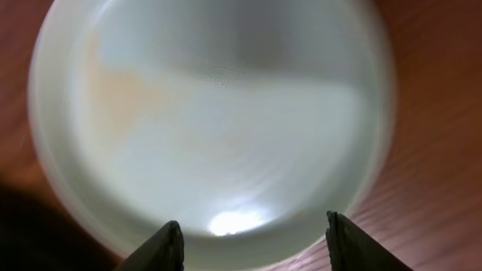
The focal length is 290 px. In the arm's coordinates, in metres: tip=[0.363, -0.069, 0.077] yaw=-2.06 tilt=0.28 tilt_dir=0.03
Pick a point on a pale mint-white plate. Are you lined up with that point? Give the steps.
Pale mint-white plate: at (209, 107)
Spot straight below the gripper: (269, 166)
Offset right in the image ~ -0.037 m
Offset up in the image ~ 0.035 m
Image right, in the arm's axes = (cos(yaw), sin(yaw)) = (cos(-2.06), sin(-2.06)) = (-0.470, -0.883)
Image up, in the arm's axes = (-sin(yaw), cos(yaw)) = (0.883, -0.470)
Move = offset right * image right + offset up * image up = -0.037 * (-0.470, -0.883) + 0.035 * (0.883, -0.470) = (0.048, 0.016) m
New position = tip + move = (0.363, -0.069) + (0.048, 0.016) = (0.411, -0.053) m
Distance to move = sqrt(0.048**2 + 0.016**2) = 0.051 m
Lined up (within 0.02 m)? 0.051 >= 0.02, so no
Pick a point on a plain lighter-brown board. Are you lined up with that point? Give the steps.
Plain lighter-brown board: at (448, 211)
Spot straight below the gripper: (269, 166)
Offset right in the image ~ 0.104 m
Offset up in the image ~ -0.024 m
Image right, in the arm's axes = (cos(yaw), sin(yaw)) = (cos(-2.06), sin(-2.06)) = (-0.470, -0.883)
Image up, in the arm's axes = (-sin(yaw), cos(yaw)) = (0.883, -0.470)
Move = offset right * image right + offset up * image up = 0.104 * (-0.470, -0.883) + (-0.024) * (0.883, -0.470) = (-0.070, -0.081) m
New position = tip + move = (0.363, -0.069) + (-0.070, -0.081) = (0.293, -0.150) m
Distance to move = sqrt((-0.070)**2 + (-0.081)**2) = 0.107 m
Lined up (within 0.02 m)? 0.107 >= 0.02, so no
